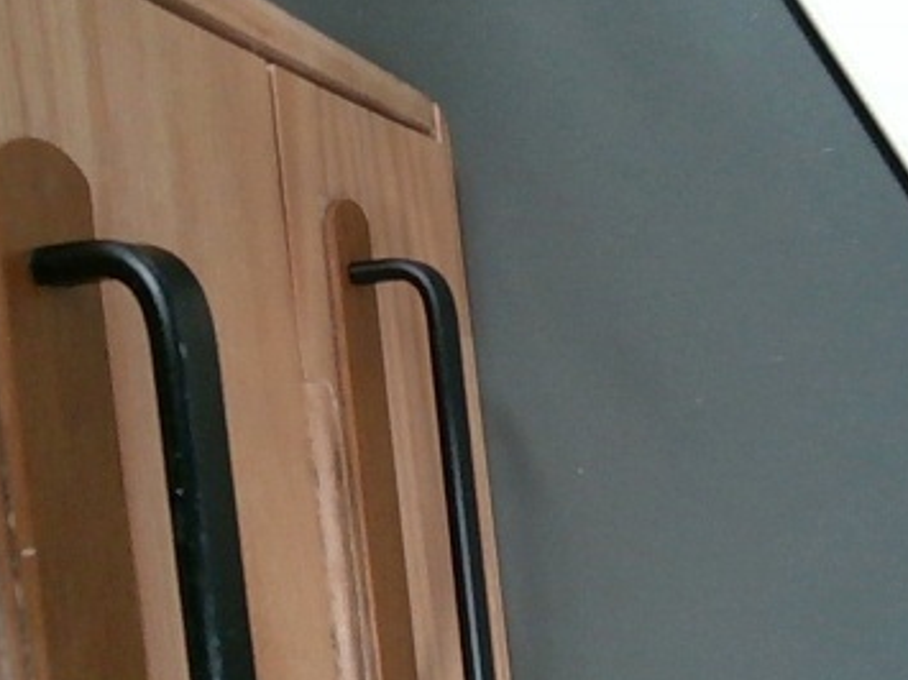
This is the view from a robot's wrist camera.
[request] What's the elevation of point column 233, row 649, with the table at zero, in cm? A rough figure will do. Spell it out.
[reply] twenty-eight centimetres
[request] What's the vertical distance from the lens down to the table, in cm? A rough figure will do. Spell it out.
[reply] forty-two centimetres
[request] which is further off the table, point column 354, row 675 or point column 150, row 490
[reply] point column 150, row 490
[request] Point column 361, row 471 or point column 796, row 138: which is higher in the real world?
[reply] point column 361, row 471
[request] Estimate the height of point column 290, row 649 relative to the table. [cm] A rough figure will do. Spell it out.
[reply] twenty centimetres
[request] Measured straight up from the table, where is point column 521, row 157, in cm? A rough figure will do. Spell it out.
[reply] zero centimetres
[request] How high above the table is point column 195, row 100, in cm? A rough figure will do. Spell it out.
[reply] twenty-one centimetres
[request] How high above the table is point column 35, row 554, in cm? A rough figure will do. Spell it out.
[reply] twenty-nine centimetres
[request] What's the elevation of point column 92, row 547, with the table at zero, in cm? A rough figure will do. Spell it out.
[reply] twenty-seven centimetres
